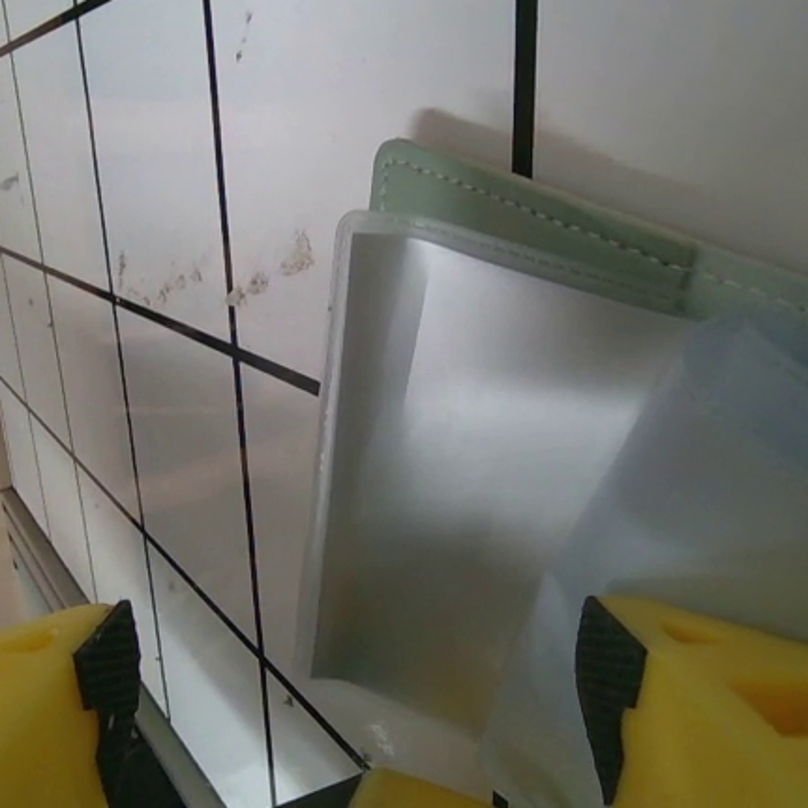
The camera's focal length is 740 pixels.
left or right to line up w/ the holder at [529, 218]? Aligning the TCP with the holder at [529, 218] requires a shift to the right.
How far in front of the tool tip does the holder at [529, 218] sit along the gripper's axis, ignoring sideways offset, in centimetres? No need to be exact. In the gripper's forward direction, the gap from the tips to the holder at [529, 218] measures 4 centimetres.
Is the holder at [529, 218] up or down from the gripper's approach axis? To aim directly at the holder at [529, 218], the end effector must shift, in its own frame, up.
